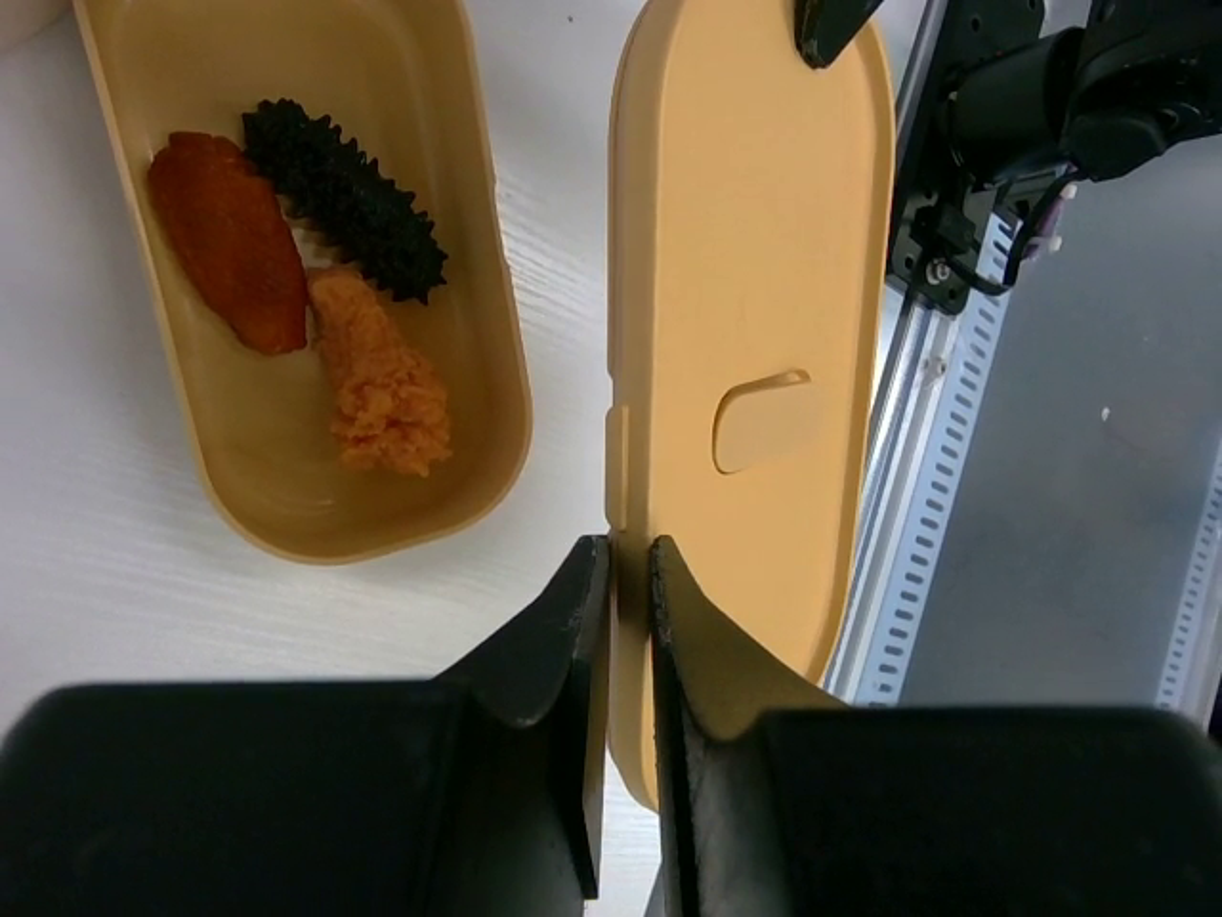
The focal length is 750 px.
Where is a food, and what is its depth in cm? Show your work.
Pixel: (231, 237)
Endpoints: (184, 264), (283, 219)
Size in the image = sqrt((283 - 184)^2 + (264 - 219)^2) = 109 px
Physical size ≈ 3.1 cm
Depth = focal length * physical size / size in the image = 750 * 3.1 / 109 = 21.3 cm
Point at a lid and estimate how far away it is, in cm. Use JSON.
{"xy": [753, 157], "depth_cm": 15.1}
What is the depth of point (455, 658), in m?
0.290
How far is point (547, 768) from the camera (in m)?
0.066
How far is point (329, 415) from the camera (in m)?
0.249
